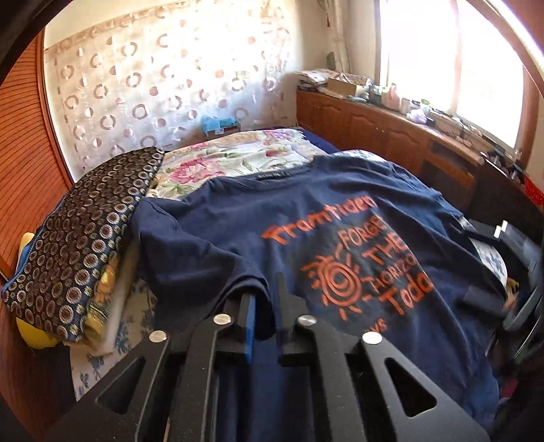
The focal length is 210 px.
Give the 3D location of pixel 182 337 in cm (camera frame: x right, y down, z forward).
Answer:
(-3.6, 4.6, 7.5)

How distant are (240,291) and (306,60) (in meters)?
2.446

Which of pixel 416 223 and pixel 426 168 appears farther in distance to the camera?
pixel 426 168

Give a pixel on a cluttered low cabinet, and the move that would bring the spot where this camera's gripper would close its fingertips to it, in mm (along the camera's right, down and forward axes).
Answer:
[391,129], offset (859, -732, 1030)

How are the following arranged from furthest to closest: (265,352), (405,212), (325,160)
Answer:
(325,160) > (405,212) > (265,352)

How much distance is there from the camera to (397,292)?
189 mm

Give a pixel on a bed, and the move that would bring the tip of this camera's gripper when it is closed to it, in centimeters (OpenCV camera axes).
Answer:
[238, 153], offset (-16.6, -45.8, 97.7)

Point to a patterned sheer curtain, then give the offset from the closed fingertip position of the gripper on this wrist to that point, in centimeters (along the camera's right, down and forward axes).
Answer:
(153, 85), offset (-99.3, -128.2, 116.3)

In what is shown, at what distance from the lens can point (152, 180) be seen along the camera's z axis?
27.5 cm

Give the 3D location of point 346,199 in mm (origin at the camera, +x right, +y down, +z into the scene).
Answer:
(121, -45, 304)

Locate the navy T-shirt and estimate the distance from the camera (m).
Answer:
(238,217), 0.274 m

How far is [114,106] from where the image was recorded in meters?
1.225

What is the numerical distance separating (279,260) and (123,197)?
202 millimetres

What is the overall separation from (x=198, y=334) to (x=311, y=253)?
17.7cm

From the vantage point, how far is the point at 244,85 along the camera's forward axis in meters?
1.646

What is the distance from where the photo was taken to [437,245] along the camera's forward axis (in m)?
0.225

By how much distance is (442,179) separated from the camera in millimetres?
954

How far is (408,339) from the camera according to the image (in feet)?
0.492

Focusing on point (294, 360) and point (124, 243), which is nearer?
point (294, 360)

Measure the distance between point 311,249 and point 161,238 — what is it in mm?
161

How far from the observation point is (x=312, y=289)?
19.8cm
